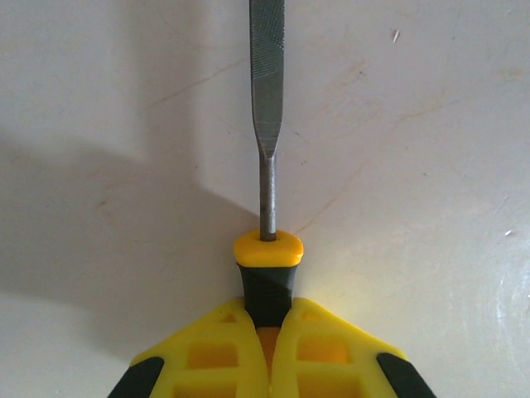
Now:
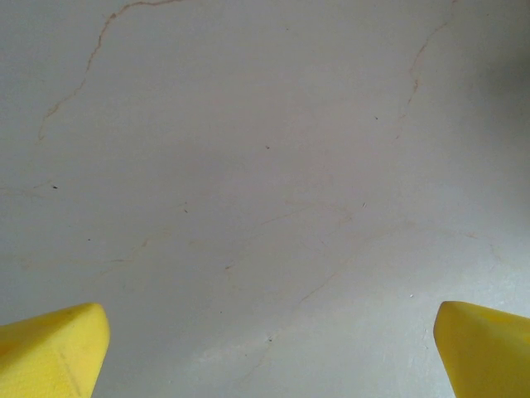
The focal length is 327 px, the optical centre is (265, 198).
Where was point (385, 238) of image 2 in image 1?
[447, 109]
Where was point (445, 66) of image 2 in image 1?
out of view
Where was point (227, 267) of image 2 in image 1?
[96, 201]
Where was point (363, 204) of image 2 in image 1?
[389, 28]
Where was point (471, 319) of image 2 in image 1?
on the gripper
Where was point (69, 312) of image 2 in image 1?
on the gripper
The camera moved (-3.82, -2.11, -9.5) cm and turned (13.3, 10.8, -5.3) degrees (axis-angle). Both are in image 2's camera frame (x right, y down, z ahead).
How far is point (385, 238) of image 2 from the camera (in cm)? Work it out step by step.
Match in image 1: (447, 109)
Lens distortion: small
Without the rotation = (447, 109) rotated by (-13.3, -10.8, 5.3) degrees = (372, 203)
Disparity in y = 203 - 238 = -35 px
Pixels from centre = 203 - 198 = 5 px
Depth = (focal length · move down - pixels from centre · move ahead) / disparity = (327 · (-2.11) - 5 · (-9.5)) / (-35) = (-689.97 - (-47.5)) / (-35) = -642.47 / (-35) = 18.4 cm
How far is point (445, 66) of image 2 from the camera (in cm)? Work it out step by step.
Match in image 1: out of view, so can't triangulate
Depth by eye ≈ 18.2 cm
